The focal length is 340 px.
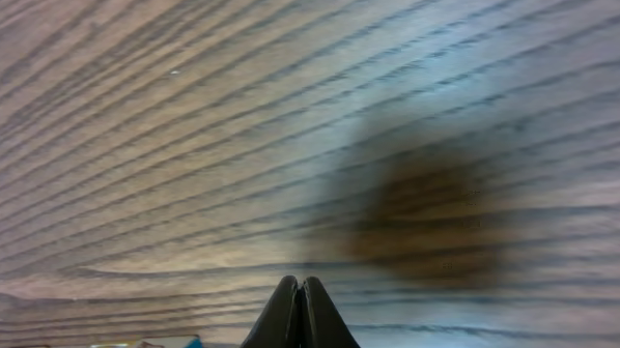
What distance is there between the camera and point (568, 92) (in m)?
0.09

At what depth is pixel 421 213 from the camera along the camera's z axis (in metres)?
0.11

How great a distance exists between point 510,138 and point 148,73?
0.13m

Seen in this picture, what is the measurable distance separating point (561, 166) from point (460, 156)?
0.03 metres

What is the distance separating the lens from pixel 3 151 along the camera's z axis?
0.16 m

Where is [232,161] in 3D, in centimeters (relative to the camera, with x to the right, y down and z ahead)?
(-2.9, -0.5, 12.5)

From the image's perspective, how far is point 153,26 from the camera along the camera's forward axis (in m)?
0.13

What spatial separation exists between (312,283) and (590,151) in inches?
3.30

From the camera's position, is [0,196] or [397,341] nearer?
[397,341]

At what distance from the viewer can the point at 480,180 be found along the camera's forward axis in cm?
10.2

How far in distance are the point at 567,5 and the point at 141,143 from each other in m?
0.15

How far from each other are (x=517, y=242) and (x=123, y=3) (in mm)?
168

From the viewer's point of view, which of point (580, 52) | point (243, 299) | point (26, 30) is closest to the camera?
point (580, 52)

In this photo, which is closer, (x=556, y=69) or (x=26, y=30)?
(x=556, y=69)

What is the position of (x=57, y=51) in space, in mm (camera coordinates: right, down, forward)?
(-114, -55, 146)

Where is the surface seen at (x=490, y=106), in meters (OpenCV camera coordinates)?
(0.053, -0.020, 0.100)

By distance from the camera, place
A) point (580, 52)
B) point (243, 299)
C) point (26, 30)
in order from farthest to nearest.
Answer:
point (26, 30) → point (243, 299) → point (580, 52)

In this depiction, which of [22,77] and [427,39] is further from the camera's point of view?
[22,77]

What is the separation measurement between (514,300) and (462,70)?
70 millimetres

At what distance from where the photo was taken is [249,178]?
0.405ft

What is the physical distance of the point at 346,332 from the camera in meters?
0.06

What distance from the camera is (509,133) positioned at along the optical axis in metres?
0.10

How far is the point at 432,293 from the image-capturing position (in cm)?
10.8
